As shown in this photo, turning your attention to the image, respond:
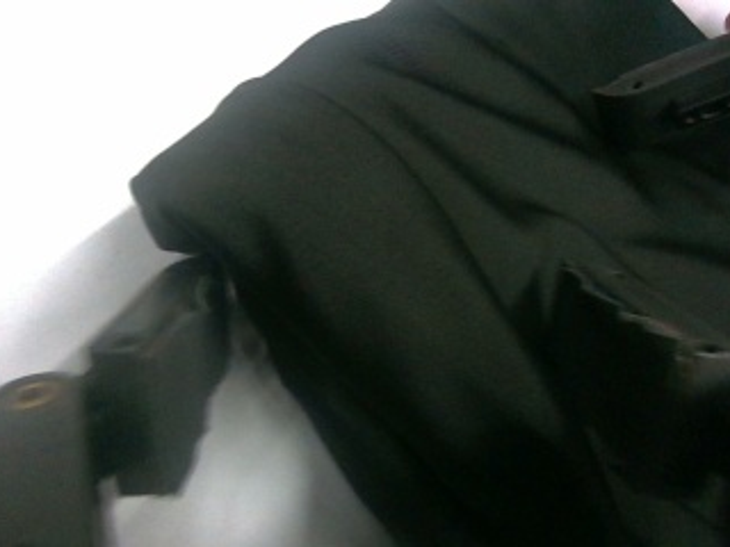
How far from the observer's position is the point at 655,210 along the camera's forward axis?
0.155 m

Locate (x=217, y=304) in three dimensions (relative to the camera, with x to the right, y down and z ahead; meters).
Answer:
(-0.024, 0.005, 0.081)

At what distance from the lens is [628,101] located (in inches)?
5.52

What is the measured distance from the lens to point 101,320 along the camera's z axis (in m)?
0.096

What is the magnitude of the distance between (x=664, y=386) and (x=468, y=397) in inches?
1.20

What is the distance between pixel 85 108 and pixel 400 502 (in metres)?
0.111

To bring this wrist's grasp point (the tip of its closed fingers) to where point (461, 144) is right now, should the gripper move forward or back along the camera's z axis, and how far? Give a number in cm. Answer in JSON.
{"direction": "forward", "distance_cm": 2.3}

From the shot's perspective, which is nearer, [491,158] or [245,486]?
[245,486]

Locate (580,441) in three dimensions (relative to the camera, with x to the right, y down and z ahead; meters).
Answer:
(0.038, 0.030, 0.089)

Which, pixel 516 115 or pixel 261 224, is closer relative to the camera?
pixel 261 224

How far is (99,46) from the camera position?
12.2cm

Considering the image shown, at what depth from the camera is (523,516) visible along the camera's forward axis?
0.086 metres

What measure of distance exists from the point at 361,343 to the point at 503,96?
0.103m

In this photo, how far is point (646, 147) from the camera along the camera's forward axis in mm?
166

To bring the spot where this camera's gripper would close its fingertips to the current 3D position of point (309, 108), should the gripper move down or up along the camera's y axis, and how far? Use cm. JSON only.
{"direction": "up", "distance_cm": 4.2}

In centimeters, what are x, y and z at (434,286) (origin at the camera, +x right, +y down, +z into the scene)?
(1.3, 0.2, 9.4)

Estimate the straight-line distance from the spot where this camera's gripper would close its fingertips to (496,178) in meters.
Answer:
0.049

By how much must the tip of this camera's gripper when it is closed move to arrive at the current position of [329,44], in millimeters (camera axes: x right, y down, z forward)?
(-15, -72, 24)

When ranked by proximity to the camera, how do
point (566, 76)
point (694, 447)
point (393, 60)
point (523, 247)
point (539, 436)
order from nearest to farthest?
1. point (694, 447)
2. point (539, 436)
3. point (523, 247)
4. point (393, 60)
5. point (566, 76)

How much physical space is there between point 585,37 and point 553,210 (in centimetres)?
8.3

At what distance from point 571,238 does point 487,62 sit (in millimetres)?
66

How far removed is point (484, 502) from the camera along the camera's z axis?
0.277ft

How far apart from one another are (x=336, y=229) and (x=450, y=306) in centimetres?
2.6

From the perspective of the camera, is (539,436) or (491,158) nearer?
(539,436)

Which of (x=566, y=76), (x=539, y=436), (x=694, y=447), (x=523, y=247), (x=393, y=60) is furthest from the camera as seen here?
(x=566, y=76)

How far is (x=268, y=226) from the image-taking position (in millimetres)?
84

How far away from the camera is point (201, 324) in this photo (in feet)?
0.243
